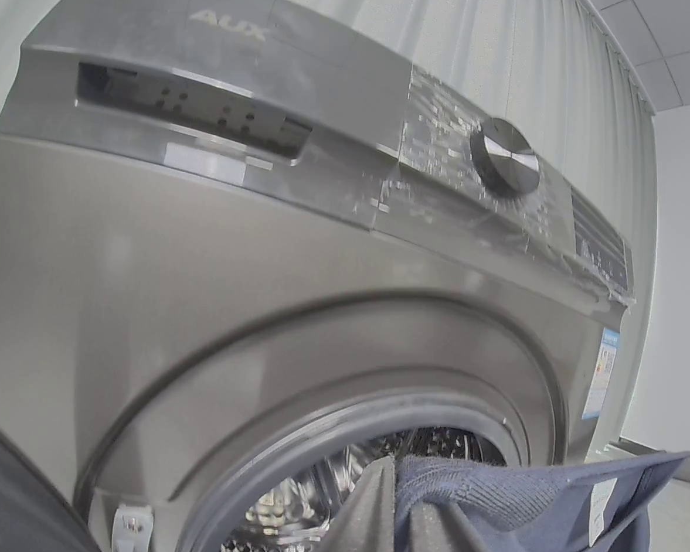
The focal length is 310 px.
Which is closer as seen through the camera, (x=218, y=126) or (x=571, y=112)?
(x=218, y=126)

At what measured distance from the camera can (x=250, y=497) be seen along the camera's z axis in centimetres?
14.4

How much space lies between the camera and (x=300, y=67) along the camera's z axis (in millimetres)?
141

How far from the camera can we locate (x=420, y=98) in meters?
0.172

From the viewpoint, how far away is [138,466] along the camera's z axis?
0.426 feet

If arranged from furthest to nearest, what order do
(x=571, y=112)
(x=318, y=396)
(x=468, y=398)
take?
(x=571, y=112), (x=468, y=398), (x=318, y=396)

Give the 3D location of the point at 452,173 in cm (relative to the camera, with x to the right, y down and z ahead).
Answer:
(6.3, -6.3, 17.1)

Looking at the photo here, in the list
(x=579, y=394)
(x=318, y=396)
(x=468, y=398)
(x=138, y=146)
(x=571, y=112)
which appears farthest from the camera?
(x=571, y=112)

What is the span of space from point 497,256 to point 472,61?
1.019 m

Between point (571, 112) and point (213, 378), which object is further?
point (571, 112)

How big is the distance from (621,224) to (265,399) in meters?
1.987

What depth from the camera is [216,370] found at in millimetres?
146

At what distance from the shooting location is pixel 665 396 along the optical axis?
127.6 centimetres

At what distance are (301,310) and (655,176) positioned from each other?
3.015m

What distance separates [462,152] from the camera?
0.178 m

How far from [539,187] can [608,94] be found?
2072 mm

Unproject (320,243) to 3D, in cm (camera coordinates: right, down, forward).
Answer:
(-1.2, -1.6, 15.3)

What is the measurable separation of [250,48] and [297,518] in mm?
628

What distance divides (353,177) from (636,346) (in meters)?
2.458

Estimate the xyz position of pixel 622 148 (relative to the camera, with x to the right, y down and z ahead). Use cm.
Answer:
(166.6, -84.7, 132.3)

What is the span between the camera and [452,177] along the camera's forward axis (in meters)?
0.170

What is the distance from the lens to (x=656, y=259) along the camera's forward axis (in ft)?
5.154

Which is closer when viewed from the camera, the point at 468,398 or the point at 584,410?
the point at 468,398
